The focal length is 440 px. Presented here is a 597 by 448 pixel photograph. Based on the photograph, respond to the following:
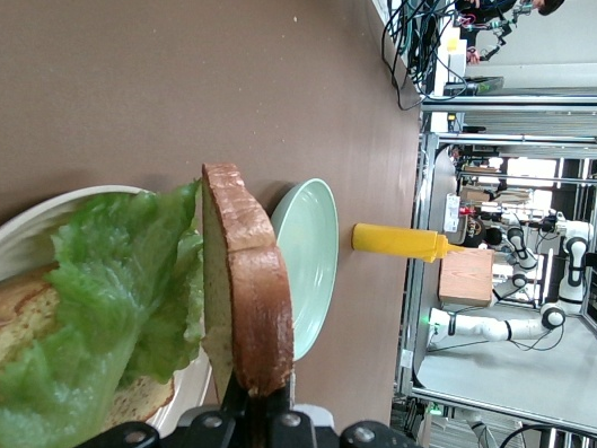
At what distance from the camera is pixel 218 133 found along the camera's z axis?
0.341m

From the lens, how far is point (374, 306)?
1.010 metres

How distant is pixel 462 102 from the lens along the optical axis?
1353mm

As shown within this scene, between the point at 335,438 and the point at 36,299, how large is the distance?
0.139 meters

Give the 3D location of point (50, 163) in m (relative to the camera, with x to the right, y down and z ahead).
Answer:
(-0.121, -0.030, 0.209)

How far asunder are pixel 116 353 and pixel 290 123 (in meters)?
0.326

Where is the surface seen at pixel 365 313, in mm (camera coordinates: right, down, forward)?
(139, 187, 921)

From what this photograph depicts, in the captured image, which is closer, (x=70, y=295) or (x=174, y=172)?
(x=70, y=295)

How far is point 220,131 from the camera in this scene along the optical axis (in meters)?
0.344

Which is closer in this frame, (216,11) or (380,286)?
(216,11)

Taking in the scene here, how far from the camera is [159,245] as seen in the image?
23.5 cm

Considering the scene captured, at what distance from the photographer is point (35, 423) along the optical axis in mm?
165

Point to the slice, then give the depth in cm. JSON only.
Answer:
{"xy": [246, 290], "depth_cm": 12.9}

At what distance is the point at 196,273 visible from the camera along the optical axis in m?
0.252

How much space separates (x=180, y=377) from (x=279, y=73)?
29.4 centimetres

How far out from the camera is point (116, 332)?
198 mm

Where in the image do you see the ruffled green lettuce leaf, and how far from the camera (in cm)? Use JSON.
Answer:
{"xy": [111, 318], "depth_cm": 19.6}

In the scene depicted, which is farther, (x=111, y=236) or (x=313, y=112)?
(x=313, y=112)

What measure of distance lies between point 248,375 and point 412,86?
1201mm
